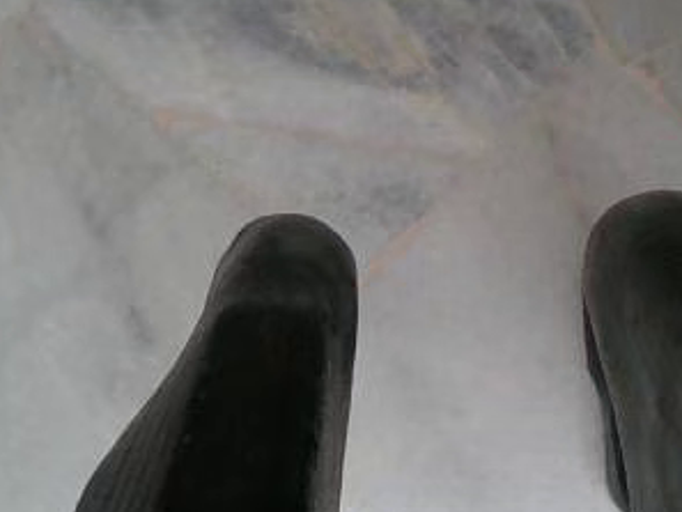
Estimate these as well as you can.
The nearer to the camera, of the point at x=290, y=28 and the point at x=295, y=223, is the point at x=295, y=223.
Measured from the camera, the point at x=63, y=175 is 0.71m away.
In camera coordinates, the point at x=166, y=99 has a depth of 0.69m.
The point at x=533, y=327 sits 0.65m from the camera.
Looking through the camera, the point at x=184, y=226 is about 0.69m away.
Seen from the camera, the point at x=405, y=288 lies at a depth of 0.66m.
